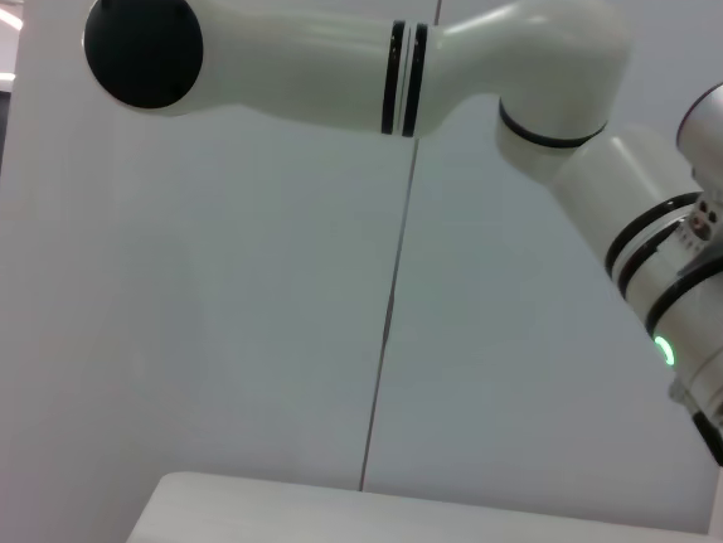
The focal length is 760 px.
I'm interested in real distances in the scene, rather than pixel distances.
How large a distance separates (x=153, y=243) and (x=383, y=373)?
256 millimetres

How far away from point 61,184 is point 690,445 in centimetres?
68.2

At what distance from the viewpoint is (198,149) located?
72.3 cm

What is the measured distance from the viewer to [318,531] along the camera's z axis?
641mm

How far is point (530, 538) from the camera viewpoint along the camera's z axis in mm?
710

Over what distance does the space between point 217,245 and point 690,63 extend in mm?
508

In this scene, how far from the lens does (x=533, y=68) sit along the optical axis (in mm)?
402

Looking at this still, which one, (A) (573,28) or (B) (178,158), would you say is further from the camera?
(B) (178,158)

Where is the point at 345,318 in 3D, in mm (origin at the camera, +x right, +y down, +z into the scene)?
(-16, 46, 752)

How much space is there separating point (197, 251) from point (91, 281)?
0.329ft

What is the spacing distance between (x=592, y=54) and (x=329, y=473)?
50.4 cm

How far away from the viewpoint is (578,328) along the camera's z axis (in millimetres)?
782

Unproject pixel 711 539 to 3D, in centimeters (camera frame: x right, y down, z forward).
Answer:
(36.4, 28.0, 79.4)

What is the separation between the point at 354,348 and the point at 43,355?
291mm

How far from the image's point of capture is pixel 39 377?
2.358ft

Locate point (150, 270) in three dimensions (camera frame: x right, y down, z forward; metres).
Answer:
(-0.199, -0.001, 0.725)

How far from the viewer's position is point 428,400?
2.518ft

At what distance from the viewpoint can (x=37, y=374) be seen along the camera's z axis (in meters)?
0.72

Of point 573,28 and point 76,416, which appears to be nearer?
point 573,28

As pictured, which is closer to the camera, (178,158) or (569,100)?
(569,100)

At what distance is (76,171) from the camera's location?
0.71m
